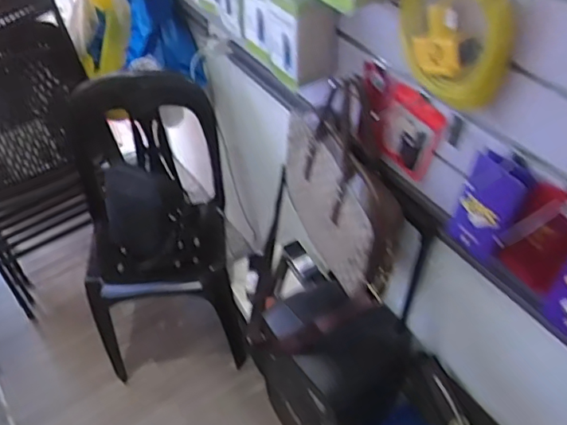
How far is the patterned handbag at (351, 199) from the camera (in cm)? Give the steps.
Endpoints: (320, 108), (378, 296)
Real size ≈ 36.9 cm
Apparent size = √((378 - 320)² + (296 - 108)²) = 197 px
Focal length ≈ 520 px
Depth = focal length · real size / apparent size = 520 · 36.9 / 197 = 97.4 cm
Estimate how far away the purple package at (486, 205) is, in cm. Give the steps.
Endpoints: (516, 156), (465, 249)
Real size ≈ 15.4 cm
Apparent size = √((516 - 465)² + (249 - 156)²) = 106 px
Depth = focal length · real size / apparent size = 520 · 15.4 / 106 = 75.5 cm
